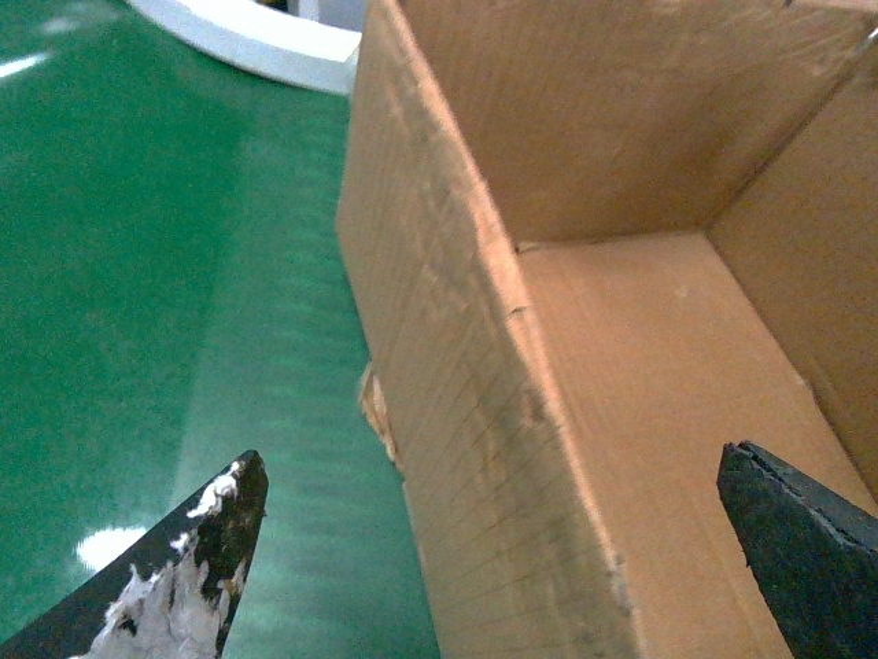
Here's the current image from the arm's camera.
Operator: What's the forward offset of the glossy green conveyor belt located at (181, 328) from the fingertips along the tool axis?
Robot: 22.3 centimeters
Operator: What lateral offset separates the glossy green conveyor belt located at (181, 328) from the gripper's fingertips?
Robot: Left by 17.3 centimeters
